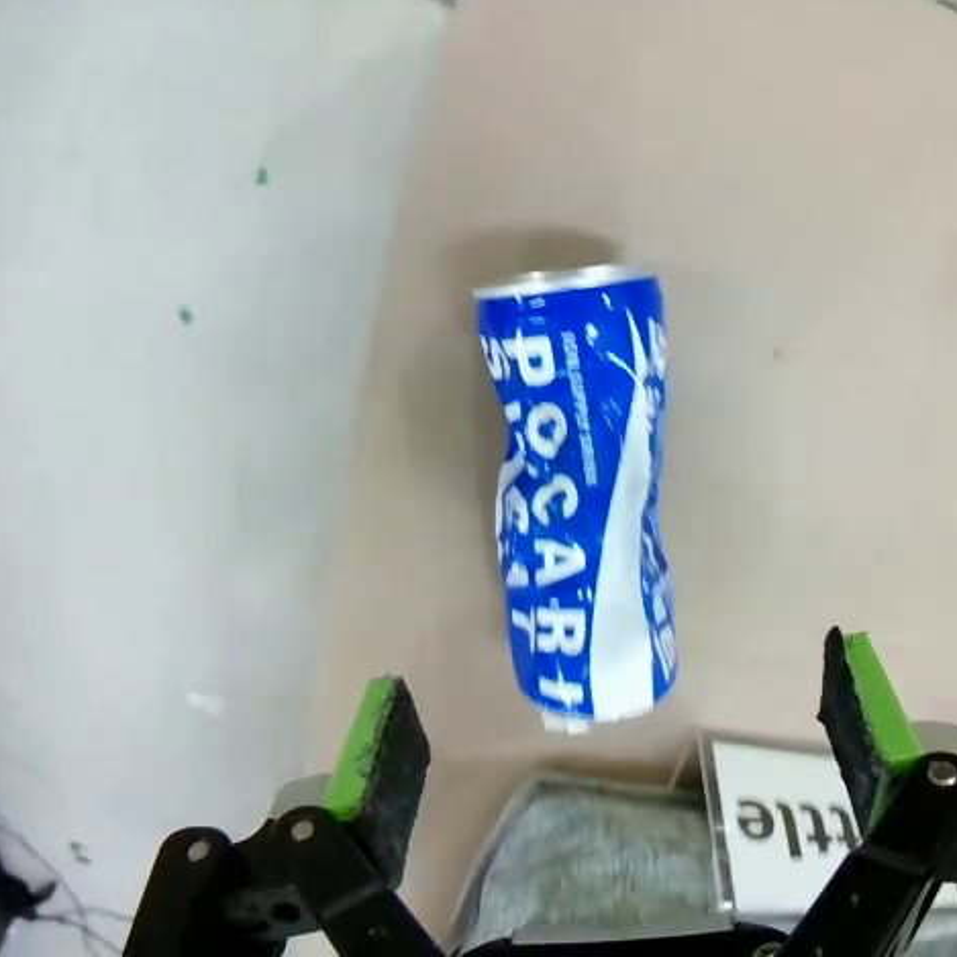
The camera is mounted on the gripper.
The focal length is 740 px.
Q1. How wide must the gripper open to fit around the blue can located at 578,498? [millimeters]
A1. 47 millimeters, roughly.

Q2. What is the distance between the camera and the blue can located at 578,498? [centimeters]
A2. I'd estimate 19.7 centimeters.

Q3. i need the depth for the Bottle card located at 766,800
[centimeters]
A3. It's roughly 26.7 centimeters from the lens.

